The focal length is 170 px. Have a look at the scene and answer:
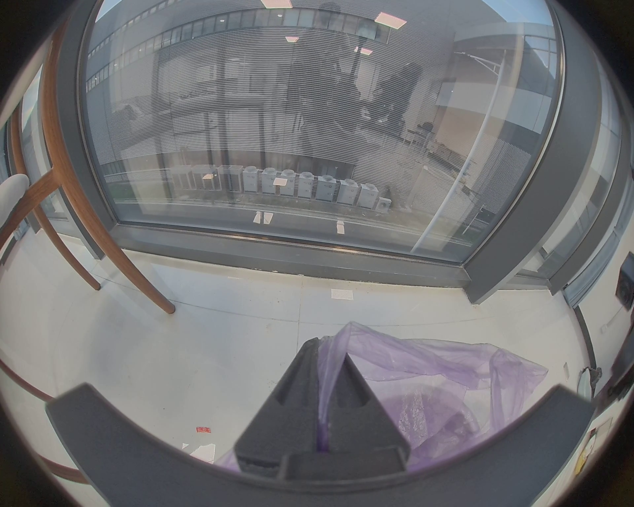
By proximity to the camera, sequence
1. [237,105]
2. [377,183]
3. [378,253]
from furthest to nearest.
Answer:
1. [378,253]
2. [377,183]
3. [237,105]

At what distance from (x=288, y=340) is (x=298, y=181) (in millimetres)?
361

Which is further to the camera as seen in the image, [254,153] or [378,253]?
[378,253]

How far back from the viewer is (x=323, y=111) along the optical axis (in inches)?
10.64

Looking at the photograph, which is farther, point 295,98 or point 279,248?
point 279,248

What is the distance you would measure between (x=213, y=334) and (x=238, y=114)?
47.1 centimetres

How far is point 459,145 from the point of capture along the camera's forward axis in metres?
0.285

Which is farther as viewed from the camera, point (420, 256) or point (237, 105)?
point (420, 256)

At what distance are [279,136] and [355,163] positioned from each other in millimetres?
172

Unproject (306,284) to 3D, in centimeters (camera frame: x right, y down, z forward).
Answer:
(-2.7, 8.3, 46.2)

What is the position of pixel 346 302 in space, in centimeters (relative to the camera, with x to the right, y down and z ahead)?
(8.0, 12.9, 44.4)

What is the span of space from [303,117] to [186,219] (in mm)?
436

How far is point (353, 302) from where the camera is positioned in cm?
44.7

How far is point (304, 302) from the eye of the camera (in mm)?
426

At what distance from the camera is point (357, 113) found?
0.271 m

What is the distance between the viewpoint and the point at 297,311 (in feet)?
1.332

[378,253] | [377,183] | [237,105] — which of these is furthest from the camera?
[378,253]

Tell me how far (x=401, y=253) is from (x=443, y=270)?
180 mm

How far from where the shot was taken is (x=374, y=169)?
0.350 metres

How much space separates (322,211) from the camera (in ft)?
1.423

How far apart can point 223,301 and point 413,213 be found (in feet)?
1.804

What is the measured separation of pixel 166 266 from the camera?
41.1cm

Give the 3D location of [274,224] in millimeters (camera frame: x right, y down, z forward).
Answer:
(-116, -82, 463)
